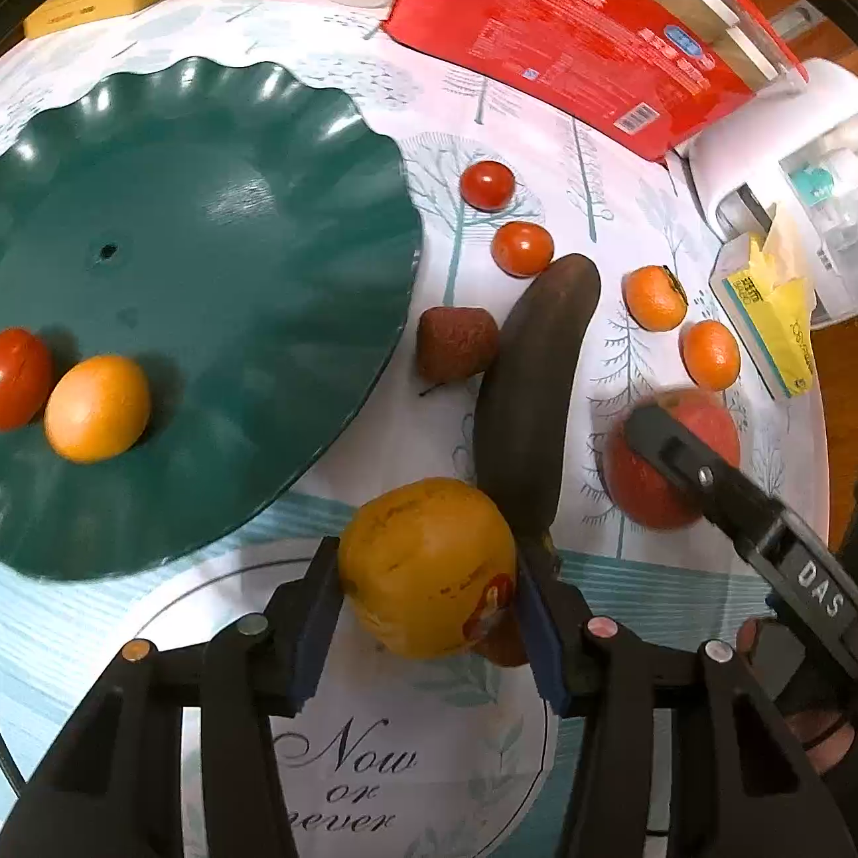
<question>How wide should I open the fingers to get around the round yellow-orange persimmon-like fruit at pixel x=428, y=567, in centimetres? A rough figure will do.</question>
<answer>Around 5 cm</answer>
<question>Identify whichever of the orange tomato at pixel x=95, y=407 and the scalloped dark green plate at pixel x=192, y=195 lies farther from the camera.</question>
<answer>The scalloped dark green plate</answer>
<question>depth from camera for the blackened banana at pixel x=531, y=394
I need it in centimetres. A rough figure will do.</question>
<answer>Around 14 cm</answer>
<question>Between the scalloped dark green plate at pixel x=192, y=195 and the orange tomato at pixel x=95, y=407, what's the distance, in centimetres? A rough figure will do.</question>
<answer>Around 10 cm</answer>
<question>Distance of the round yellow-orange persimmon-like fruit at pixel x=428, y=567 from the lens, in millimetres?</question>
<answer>Around 89 mm</answer>
